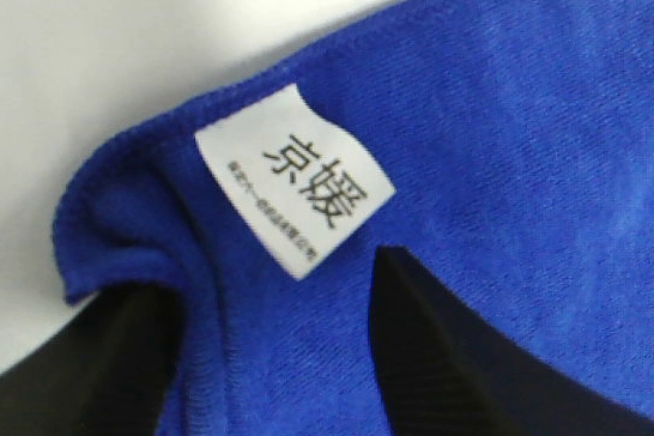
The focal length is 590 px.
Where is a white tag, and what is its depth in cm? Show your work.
Location: (303, 183)
Endpoints: (239, 110), (348, 235)
Size in the image = sqrt((348 - 239)^2 + (235 - 110)^2) = 166 px
Physical size: about 3.3 cm
Distance = focal length * physical size / size in the image = 590 * 3.3 / 166 = 11.7 cm
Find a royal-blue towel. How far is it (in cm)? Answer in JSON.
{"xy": [498, 90], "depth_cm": 14.2}
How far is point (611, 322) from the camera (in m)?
0.17
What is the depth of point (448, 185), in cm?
14.0
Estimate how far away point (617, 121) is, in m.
0.15
